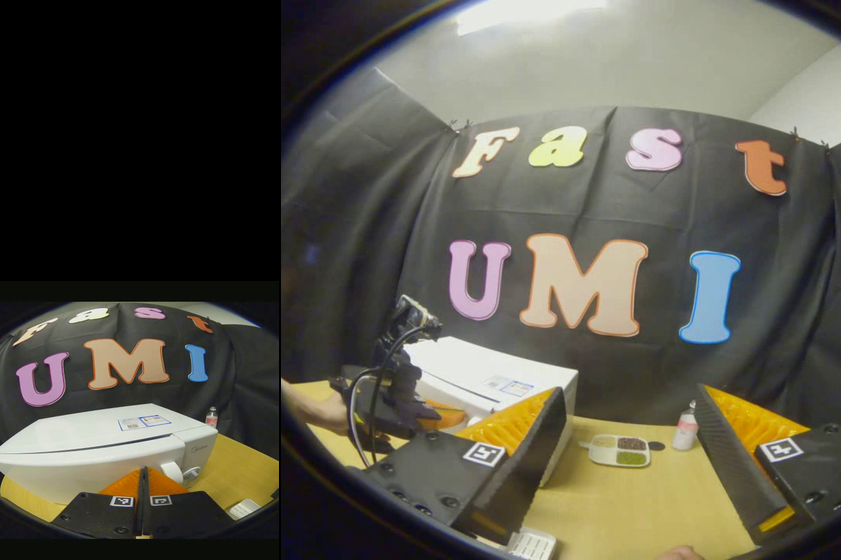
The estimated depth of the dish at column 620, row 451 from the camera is 49.4 cm.
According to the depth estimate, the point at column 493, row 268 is 82.2 cm from the camera.
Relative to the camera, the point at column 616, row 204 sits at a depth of 71.4 cm.
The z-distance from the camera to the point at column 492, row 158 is 91.0 cm.
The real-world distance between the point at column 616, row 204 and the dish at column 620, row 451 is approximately 79.7 cm.
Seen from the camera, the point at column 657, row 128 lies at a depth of 70.1 cm.
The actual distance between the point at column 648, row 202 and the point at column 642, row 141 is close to 28.7 cm.
